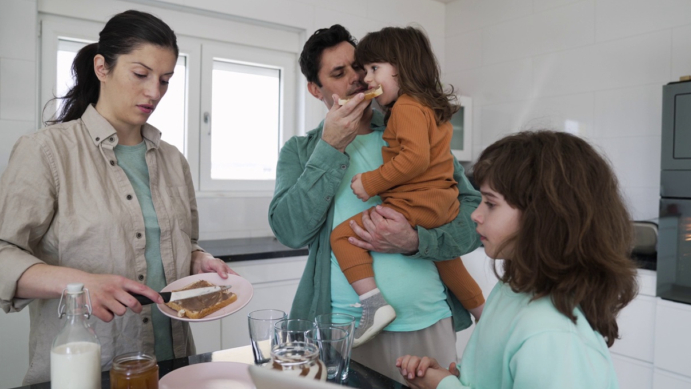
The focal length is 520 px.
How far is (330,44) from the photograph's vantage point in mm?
1571

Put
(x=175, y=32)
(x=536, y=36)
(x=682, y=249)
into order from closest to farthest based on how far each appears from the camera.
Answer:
(x=682, y=249) < (x=175, y=32) < (x=536, y=36)

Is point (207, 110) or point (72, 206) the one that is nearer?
point (72, 206)

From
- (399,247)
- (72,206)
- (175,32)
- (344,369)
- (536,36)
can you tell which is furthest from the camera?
(536,36)

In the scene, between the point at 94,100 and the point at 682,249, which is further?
the point at 682,249

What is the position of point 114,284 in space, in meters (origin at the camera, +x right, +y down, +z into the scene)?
(-0.44, 0.17, 0.97)

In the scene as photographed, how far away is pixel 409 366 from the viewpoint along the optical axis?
3.41ft

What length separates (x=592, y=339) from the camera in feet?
2.68

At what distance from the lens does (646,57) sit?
270 centimetres

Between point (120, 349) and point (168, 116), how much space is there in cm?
185

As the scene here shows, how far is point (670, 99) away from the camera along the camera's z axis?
2.12 meters

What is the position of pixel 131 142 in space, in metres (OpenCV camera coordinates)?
(-0.56, -0.14, 1.35)

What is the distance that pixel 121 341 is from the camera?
121 cm

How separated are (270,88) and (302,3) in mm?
539

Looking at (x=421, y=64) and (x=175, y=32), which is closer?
(x=421, y=64)

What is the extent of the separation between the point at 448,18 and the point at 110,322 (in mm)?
3363

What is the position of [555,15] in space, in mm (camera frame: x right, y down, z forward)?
(1275, -1090, 3130)

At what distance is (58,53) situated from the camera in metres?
2.48

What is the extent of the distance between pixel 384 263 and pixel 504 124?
7.57 ft

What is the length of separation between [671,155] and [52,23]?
2.81 m

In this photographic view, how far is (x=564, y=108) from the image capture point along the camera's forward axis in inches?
121

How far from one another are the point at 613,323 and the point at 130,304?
872 millimetres

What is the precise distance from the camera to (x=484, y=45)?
141 inches
